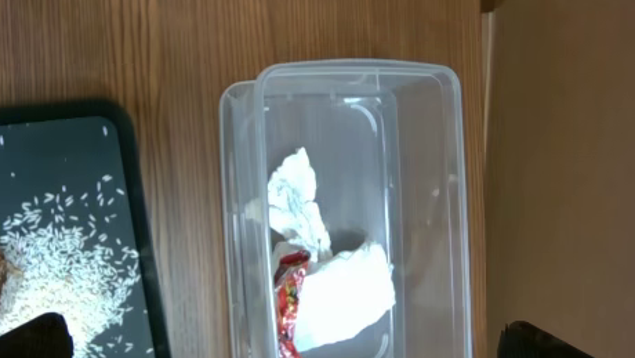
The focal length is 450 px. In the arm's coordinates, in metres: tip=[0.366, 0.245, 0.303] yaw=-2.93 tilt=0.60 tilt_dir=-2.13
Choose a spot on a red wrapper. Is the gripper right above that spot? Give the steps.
Red wrapper: pixel (293, 263)
Going straight down, the gripper lands at: (126, 209)
Offset right in the image ≈ 0.127 m
Offset up in the image ≈ -0.046 m
Image right, in the arm's axes = (cos(yaw), sin(yaw)) = (cos(-2.93), sin(-2.93)) = (-0.978, -0.210)
Image up, in the arm's axes = (-sin(yaw), cos(yaw)) = (0.210, -0.978)
Move = offset right × image right + offset up × image up = 0.127 × (-0.978, -0.210) + (-0.046) × (0.210, -0.978) = (-0.134, 0.018) m
Goal = tip + move = (0.366, 0.245) + (-0.134, 0.018) = (0.232, 0.263) m
Distance to move = √((-0.134)² + 0.018²) = 0.135 m
Lined up (within 0.02 m)? 0.135 ≥ 0.02, so no
